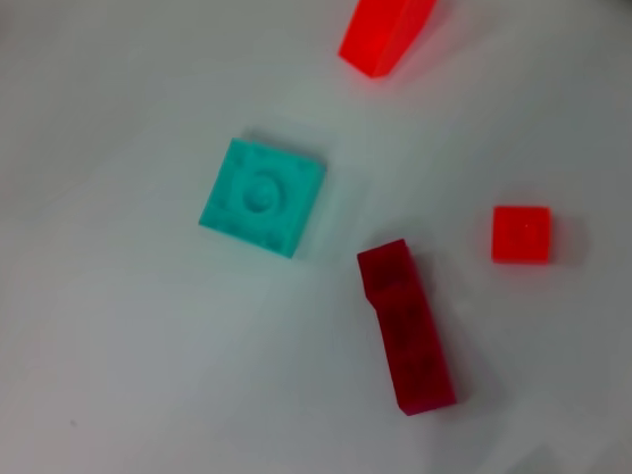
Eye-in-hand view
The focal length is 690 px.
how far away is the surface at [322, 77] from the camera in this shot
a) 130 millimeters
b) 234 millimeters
b
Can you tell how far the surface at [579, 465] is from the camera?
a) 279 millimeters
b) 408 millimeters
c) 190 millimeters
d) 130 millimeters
c
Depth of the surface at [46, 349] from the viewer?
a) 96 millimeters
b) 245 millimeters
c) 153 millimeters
b
